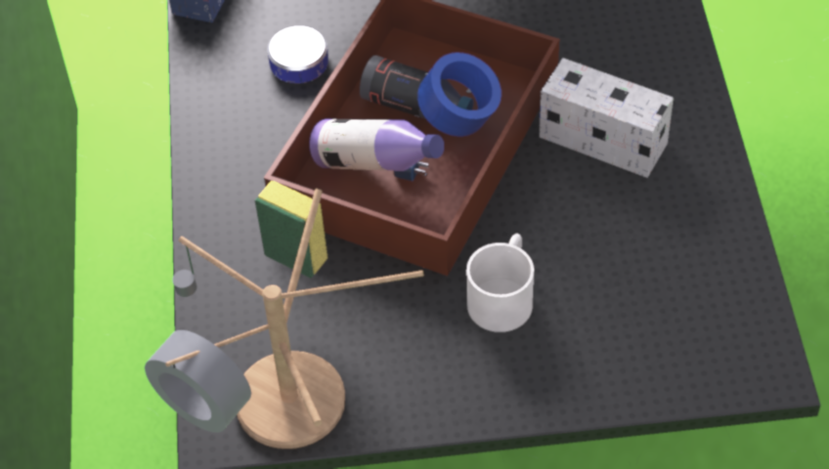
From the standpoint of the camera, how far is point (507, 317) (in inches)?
83.87

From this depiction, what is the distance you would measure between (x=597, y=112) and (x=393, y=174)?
11.32 inches

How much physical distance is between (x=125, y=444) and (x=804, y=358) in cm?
119.5

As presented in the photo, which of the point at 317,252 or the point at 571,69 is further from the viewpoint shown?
the point at 571,69

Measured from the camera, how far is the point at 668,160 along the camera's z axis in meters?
2.315

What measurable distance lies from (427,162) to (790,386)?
0.573m

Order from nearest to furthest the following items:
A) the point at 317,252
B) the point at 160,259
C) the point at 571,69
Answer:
1. the point at 317,252
2. the point at 571,69
3. the point at 160,259

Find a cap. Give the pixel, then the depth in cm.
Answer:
(184, 282), 199.5 cm

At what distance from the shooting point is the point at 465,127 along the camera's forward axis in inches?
89.88

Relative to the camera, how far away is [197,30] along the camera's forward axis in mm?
2493

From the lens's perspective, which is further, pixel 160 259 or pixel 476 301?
pixel 160 259

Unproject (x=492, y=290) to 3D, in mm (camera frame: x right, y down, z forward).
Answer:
(99, 72, 2189)

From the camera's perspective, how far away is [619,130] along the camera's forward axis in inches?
88.75

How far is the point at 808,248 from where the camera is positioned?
3005mm

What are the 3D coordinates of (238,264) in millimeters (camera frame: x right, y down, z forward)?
(-230, 39, 2233)

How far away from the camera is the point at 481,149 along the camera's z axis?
2334mm

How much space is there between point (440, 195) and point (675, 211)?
1.021 ft

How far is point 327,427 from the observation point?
2.063 m
